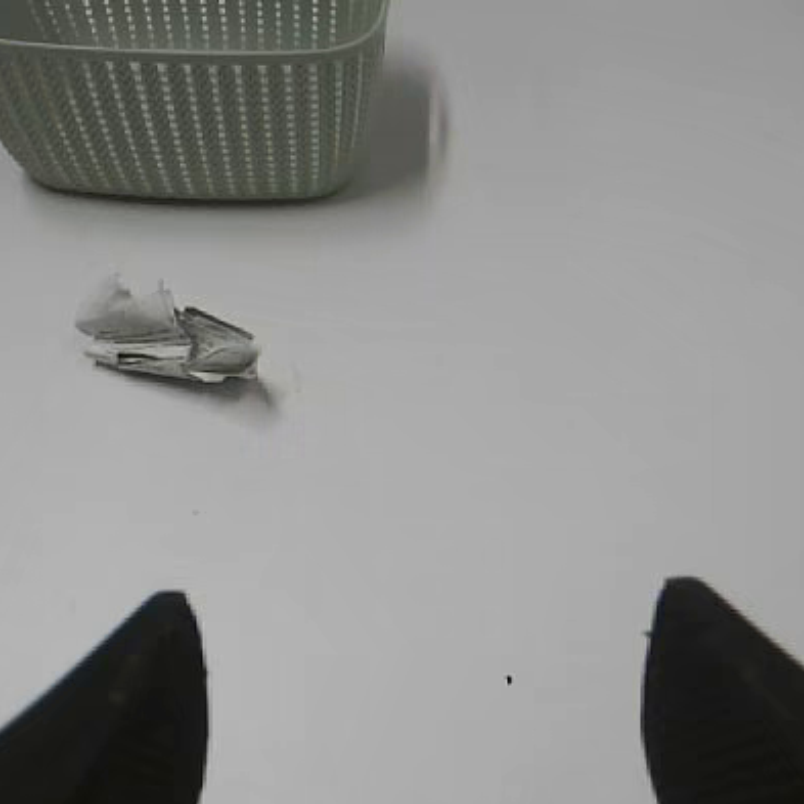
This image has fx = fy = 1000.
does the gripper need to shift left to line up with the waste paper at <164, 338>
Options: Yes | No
Yes

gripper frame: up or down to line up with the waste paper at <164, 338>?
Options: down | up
down

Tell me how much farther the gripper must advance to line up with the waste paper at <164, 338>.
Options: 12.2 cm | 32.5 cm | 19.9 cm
32.5 cm

